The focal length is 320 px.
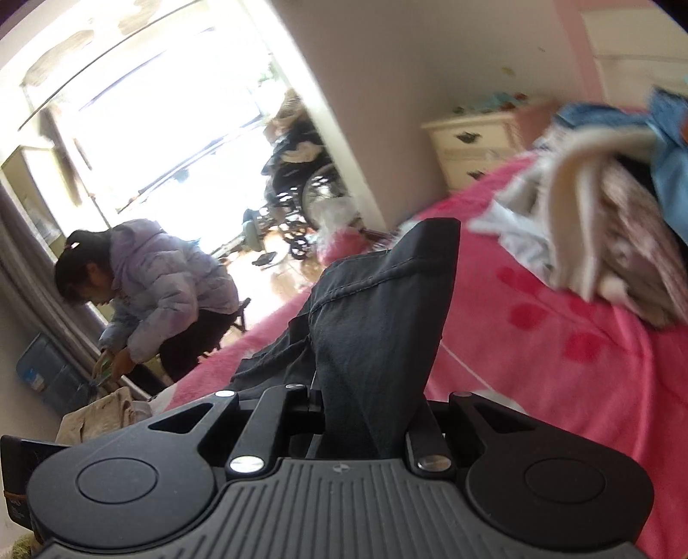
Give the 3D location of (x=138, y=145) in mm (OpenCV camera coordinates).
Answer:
(-1861, -1361, 2267)

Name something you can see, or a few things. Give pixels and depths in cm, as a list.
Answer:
- cream dresser (477, 142): 113.8 cm
- blanket (538, 344): 30.8 cm
- wheelchair (301, 189): 185.2 cm
- pale puffer jacket (168, 293): 79.3 cm

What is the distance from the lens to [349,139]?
1.405m

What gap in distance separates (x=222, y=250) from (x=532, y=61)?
2725 millimetres

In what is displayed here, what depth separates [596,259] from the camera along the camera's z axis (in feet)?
0.919

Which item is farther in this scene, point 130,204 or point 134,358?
point 130,204

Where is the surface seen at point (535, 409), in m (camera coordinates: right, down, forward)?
(0.181, 0.107, 0.248)

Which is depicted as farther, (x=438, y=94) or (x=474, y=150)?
(x=438, y=94)

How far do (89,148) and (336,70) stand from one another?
2428mm

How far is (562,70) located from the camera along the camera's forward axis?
0.854 meters

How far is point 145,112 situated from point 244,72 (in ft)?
3.204

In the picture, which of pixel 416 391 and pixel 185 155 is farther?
pixel 185 155

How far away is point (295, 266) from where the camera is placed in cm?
206.9

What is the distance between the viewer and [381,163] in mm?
1499

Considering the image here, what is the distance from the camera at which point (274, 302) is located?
179.6cm

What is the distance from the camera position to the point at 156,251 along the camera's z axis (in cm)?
85.2

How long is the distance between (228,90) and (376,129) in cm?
190.0

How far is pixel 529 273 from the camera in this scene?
0.393 meters
